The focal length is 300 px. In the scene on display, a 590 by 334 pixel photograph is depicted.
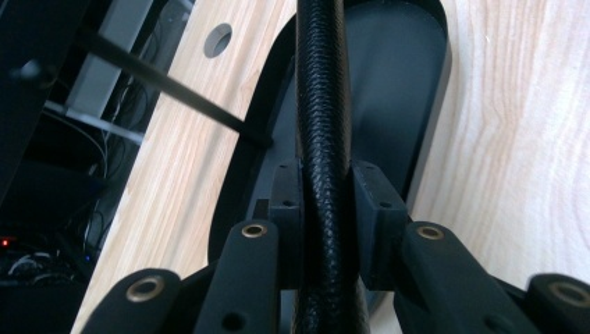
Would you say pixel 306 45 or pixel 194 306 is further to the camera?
pixel 306 45

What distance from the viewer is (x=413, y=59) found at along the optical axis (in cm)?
23.6

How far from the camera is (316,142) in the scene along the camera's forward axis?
10.2cm

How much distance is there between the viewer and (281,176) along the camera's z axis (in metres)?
0.096

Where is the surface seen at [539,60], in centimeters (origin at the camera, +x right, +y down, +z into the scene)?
(15.6, -6.8, 19.2)

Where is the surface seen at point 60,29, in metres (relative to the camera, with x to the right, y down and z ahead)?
(-0.108, -0.063, 0.138)

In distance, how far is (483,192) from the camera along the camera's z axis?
19.0 centimetres

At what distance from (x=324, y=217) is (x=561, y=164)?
167 millimetres

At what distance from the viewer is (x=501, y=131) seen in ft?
0.634

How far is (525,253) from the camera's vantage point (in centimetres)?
17.2

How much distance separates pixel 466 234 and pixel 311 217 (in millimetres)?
143

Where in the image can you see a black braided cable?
(320, 139)

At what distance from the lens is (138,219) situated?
0.372 metres

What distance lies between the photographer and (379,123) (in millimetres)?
238

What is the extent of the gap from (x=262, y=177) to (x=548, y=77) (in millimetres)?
223

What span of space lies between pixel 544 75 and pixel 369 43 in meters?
0.128

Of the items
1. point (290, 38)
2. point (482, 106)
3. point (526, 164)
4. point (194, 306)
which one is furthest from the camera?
point (290, 38)

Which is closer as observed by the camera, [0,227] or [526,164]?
[526,164]
